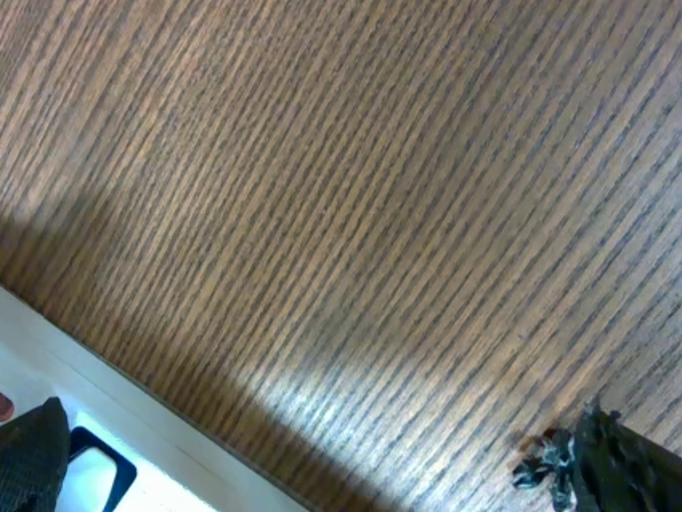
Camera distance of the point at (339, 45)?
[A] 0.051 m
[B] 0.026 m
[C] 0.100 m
[C]
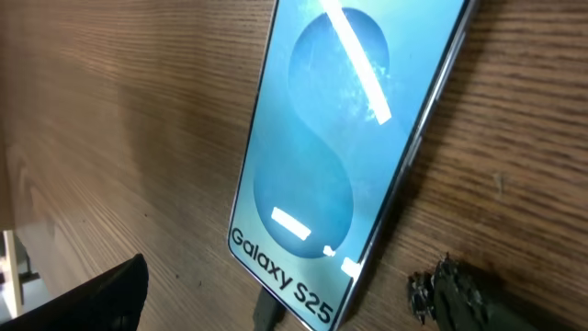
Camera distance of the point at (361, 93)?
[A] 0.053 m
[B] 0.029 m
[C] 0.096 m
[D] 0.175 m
[C]
